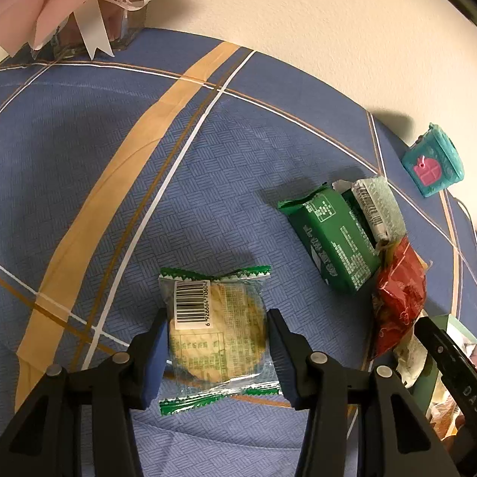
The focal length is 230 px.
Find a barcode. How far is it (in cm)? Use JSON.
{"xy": [191, 294], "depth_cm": 10.7}
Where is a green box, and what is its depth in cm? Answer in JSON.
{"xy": [344, 255], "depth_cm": 13.1}
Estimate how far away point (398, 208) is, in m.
0.156
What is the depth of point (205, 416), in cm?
11.2
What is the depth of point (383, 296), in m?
0.118
